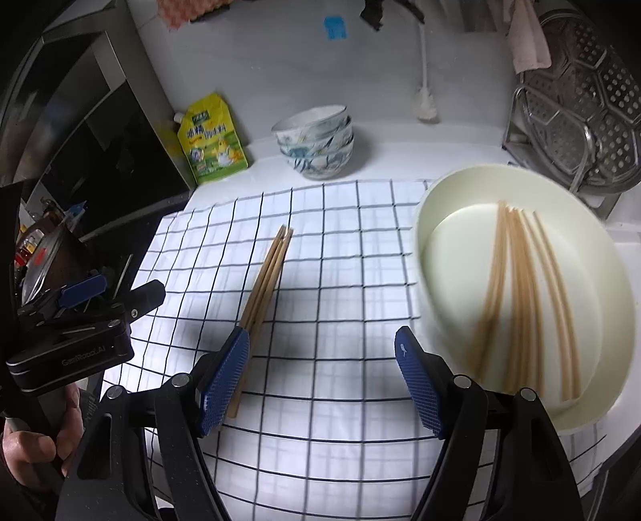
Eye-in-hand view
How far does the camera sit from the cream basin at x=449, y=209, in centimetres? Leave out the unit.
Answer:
25.2
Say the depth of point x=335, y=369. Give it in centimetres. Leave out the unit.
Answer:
21.8
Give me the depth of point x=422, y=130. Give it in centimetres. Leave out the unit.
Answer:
38.5
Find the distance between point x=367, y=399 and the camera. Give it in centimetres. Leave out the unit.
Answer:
19.7
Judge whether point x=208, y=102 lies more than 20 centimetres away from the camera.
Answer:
yes
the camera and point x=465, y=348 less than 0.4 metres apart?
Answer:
yes
